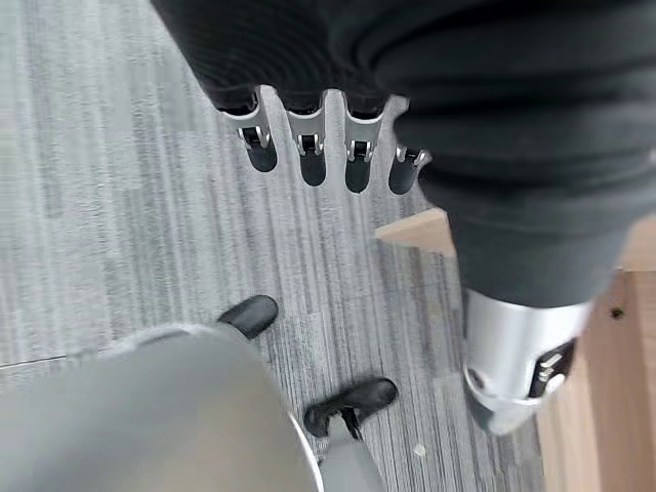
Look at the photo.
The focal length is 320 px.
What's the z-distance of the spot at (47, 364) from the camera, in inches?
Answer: 19 in
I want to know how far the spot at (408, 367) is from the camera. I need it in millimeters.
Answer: 687 mm
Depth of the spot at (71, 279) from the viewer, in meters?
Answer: 0.51 m
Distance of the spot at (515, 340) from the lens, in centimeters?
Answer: 8 cm
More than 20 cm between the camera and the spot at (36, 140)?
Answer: Yes
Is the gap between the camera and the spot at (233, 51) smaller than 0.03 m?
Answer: No
